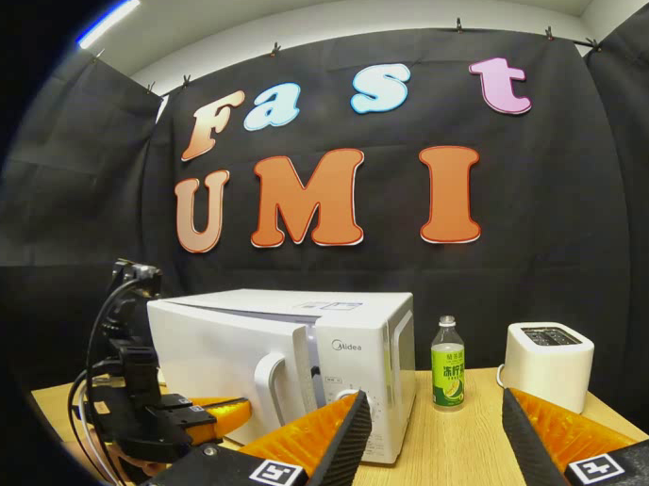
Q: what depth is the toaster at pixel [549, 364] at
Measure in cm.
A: 30.6 cm or so.
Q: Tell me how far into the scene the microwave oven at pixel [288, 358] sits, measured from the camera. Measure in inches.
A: Estimated at 11.1 in.
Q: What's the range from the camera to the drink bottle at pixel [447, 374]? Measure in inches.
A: Estimated at 17.7 in.
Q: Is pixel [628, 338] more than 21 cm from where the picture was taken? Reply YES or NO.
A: YES
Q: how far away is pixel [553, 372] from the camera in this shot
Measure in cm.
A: It's about 30.0 cm away.
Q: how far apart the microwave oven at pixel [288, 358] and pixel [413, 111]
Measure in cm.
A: About 79.7 cm apart.
